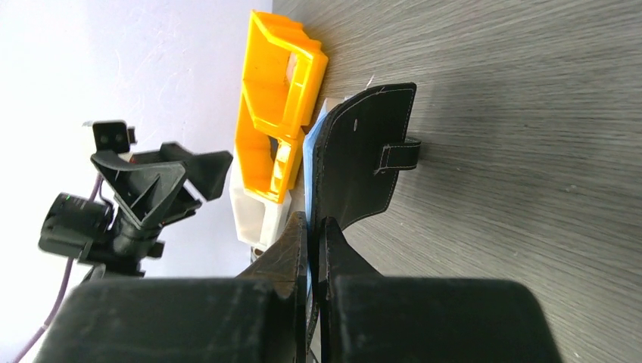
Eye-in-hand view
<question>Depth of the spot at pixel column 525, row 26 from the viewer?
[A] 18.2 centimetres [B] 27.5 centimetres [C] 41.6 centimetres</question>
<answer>A</answer>
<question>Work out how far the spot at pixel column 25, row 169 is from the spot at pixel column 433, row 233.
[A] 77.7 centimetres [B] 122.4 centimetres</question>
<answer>A</answer>
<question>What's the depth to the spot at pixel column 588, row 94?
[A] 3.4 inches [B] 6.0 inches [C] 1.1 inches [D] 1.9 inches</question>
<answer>B</answer>
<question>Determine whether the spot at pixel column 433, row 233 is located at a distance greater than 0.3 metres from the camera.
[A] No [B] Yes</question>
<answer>A</answer>
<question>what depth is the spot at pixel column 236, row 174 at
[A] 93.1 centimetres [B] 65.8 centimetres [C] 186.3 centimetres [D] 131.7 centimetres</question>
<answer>B</answer>
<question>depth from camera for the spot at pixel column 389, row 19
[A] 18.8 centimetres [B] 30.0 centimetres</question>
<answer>B</answer>
